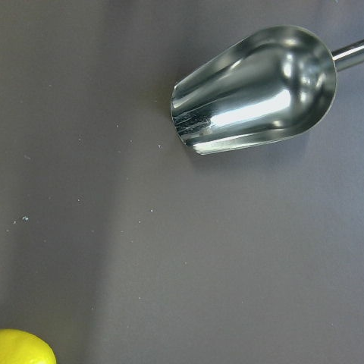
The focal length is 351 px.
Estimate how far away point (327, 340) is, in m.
0.362
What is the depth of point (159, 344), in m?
0.350
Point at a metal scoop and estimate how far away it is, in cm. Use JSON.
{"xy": [254, 88], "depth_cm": 31.9}
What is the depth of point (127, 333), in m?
0.347
